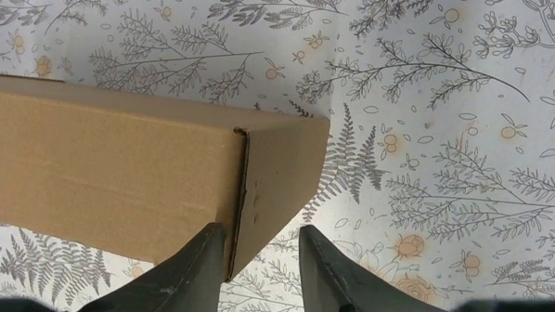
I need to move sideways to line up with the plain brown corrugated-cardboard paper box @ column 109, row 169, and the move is 0.061 meters left.
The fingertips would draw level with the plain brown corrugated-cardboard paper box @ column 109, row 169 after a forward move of 0.026 meters.
